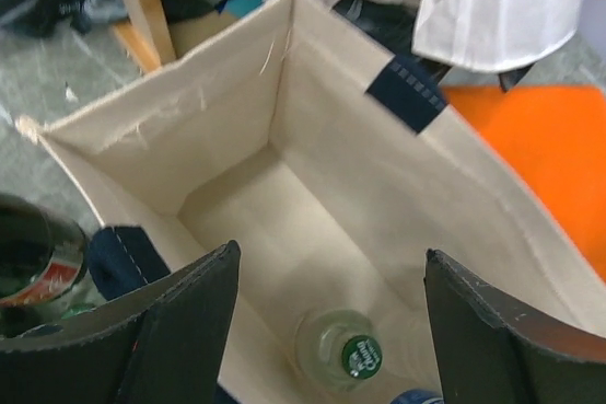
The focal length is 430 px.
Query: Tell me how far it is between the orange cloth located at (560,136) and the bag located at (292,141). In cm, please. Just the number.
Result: 33.5
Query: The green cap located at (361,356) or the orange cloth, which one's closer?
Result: green cap
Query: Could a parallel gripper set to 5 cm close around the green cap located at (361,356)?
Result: yes
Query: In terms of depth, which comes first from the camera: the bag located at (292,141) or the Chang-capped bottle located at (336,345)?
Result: Chang-capped bottle
